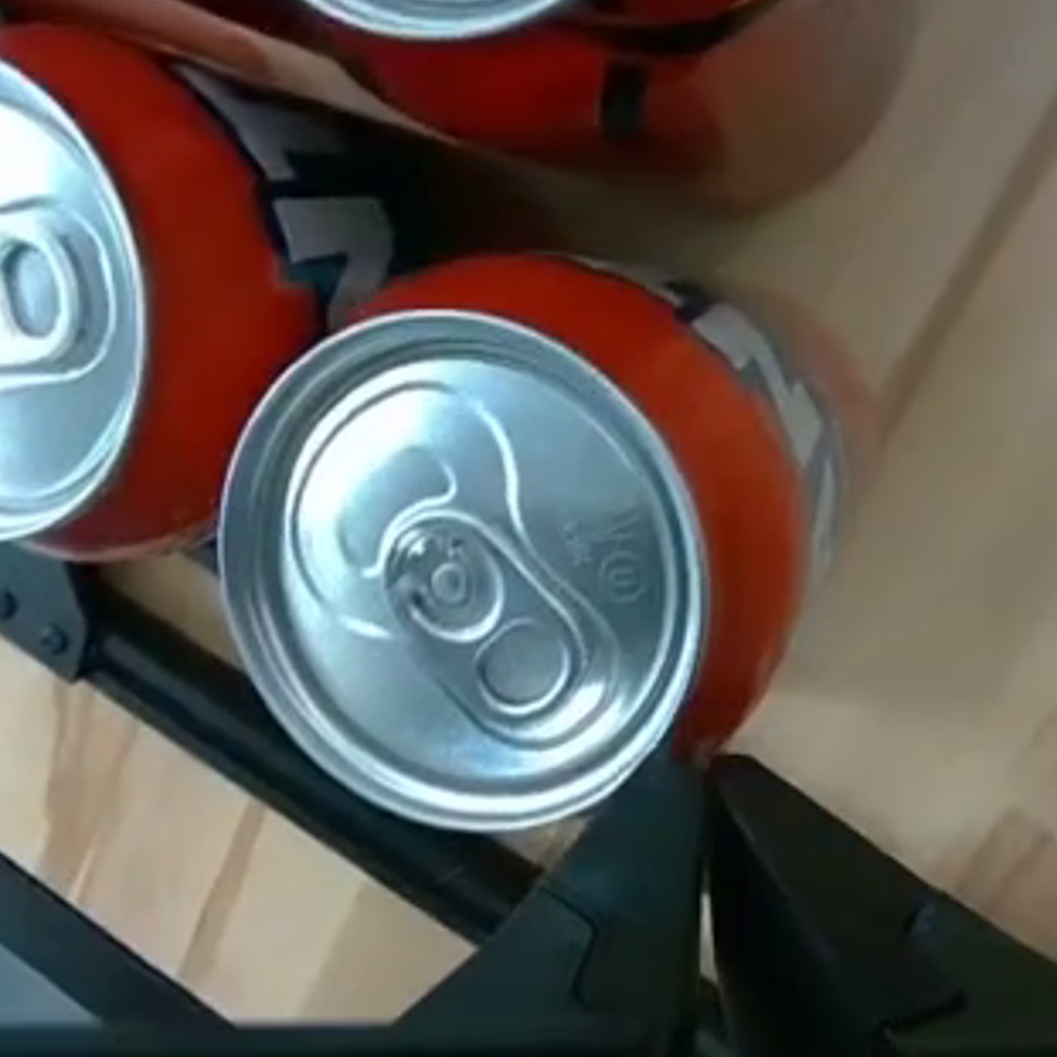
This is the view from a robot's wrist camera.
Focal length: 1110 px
Question: Turn the picture a quarter turn clockwise: would the orange can at column 548, row 463 be below or above the red cola can at column 83, row 226?
Answer: Below

Question: Poking the orange can at column 548, row 463 so it drifts toward the red cola can at column 83, row 226: left or right side, as the camera sees it?
Answer: Right

